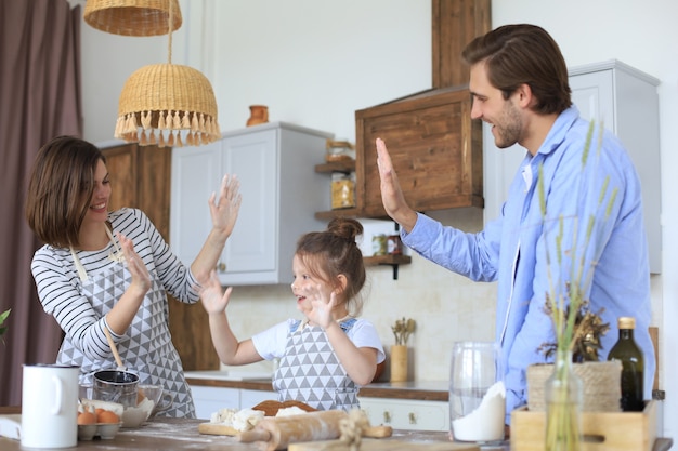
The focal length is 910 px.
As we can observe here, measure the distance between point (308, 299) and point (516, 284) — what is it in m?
0.59

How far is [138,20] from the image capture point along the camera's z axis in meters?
3.03

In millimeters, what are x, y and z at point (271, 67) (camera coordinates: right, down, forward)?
(-413, -965, 5562)

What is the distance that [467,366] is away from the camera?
1.58 m

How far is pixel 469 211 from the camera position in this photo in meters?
4.56

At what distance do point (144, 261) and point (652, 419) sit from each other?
1.54 m

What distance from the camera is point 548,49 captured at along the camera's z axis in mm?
2027

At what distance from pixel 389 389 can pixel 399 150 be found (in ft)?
3.81

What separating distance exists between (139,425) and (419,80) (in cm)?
313

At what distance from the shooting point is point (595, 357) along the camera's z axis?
1501mm

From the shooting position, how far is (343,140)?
5.09 meters

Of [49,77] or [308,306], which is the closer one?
[308,306]

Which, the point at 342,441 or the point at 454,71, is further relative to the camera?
the point at 454,71

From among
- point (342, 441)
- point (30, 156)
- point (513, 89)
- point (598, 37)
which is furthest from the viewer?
point (30, 156)

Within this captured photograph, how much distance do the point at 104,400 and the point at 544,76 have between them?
119 cm

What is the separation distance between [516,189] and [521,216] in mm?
110

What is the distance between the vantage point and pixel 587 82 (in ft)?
12.6

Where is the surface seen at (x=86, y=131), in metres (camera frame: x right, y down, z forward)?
(-1.60, -0.60, 5.77)

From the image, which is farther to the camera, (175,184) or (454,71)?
(175,184)

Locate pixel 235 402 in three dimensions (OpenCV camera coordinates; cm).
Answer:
(-54, 92, 473)

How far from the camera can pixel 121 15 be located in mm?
3000

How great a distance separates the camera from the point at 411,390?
13.2ft

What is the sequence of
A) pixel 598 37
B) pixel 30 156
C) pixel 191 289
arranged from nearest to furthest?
pixel 191 289 < pixel 598 37 < pixel 30 156
